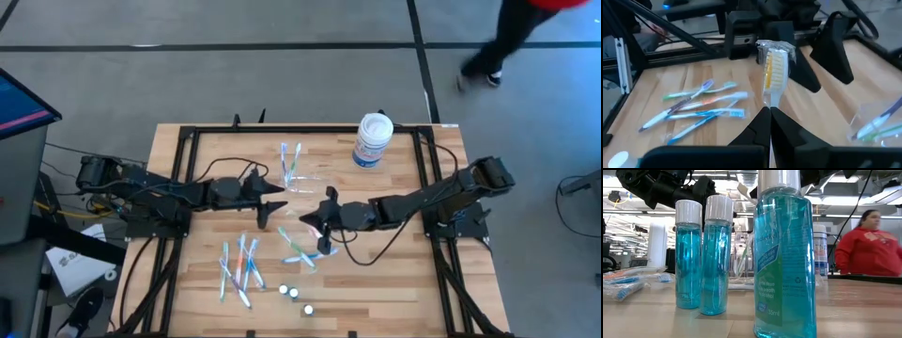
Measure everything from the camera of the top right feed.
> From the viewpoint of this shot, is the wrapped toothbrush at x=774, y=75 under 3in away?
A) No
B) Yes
A)
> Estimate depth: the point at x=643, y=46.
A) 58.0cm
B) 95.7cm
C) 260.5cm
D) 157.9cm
B)
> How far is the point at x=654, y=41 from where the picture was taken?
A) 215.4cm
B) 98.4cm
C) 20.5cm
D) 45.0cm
B)
